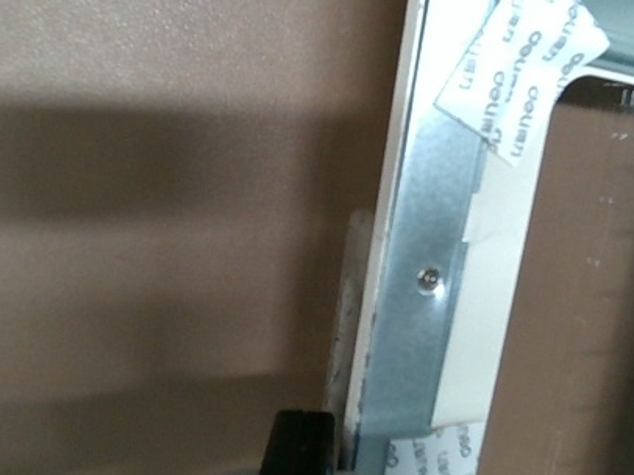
The distance from the camera to pixel (558, 202) comes out to 205 mm.
A string stretched from pixel (99, 260) to pixel (239, 453) would measure 75 mm.
The camera depth at pixel (99, 260) is 161 mm.
In the comparison between pixel (609, 8) and pixel (56, 97), the closer to the camera is pixel (609, 8).
